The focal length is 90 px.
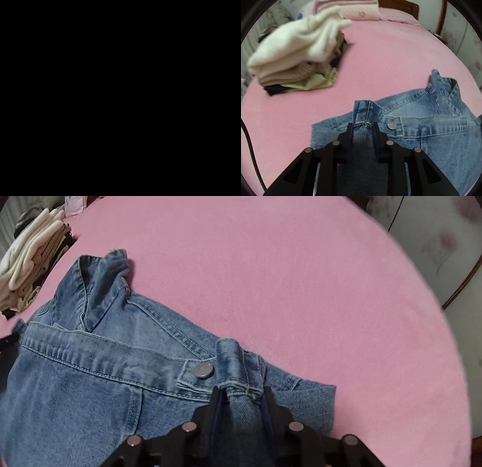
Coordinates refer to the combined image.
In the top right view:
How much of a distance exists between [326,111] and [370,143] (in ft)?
0.31

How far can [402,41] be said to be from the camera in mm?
342

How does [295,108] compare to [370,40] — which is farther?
[370,40]

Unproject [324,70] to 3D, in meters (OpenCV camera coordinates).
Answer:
(-0.076, -0.065, 0.172)

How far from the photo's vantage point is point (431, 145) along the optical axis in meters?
0.11

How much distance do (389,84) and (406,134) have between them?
4.42 inches

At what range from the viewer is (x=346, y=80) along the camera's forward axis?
7.92 inches

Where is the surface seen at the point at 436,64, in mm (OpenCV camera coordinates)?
(299, -151, 254)

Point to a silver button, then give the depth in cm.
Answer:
(392, 125), 13.2 cm

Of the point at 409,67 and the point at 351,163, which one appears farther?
the point at 409,67

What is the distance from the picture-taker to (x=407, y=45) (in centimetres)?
31.7

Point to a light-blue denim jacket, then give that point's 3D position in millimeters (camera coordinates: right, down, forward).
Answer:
(429, 136), at (115, 57, 118)

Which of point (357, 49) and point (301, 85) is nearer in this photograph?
point (301, 85)

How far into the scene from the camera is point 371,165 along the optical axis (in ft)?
0.33

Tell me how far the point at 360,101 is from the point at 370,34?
1.359ft

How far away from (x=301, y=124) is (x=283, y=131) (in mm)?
53

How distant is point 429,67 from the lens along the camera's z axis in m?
0.24

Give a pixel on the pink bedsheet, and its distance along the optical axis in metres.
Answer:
(384,60), 0.241 metres

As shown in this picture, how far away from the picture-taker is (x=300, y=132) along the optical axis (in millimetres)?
139

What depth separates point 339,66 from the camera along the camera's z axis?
0.756ft
